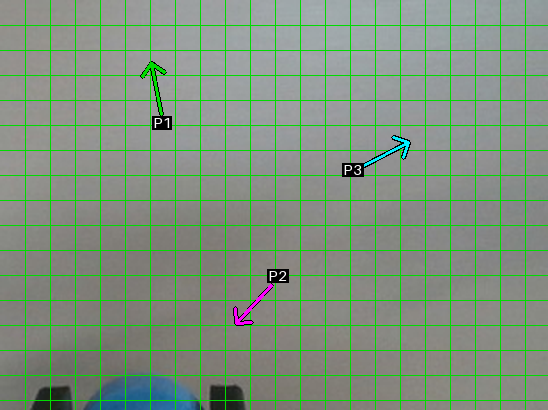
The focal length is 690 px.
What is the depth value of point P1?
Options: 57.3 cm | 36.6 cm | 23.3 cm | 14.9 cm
23.3 cm

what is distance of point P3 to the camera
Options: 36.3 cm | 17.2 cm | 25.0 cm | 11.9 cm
25.0 cm

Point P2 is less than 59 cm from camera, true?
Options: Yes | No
Yes

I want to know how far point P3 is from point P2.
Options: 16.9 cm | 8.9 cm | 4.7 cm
8.9 cm

